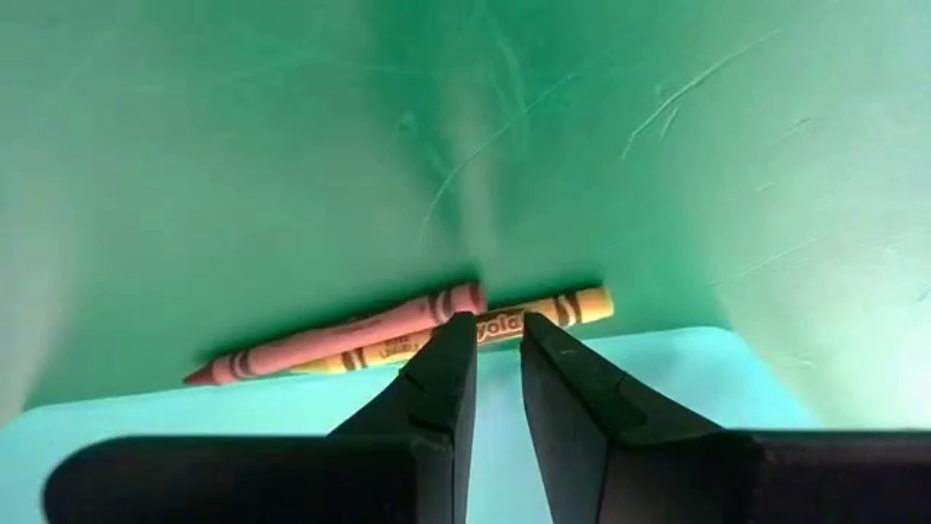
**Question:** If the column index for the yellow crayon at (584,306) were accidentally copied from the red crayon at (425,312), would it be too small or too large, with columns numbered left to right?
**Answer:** too small

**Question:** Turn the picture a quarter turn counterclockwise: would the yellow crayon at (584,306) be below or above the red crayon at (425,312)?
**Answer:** above

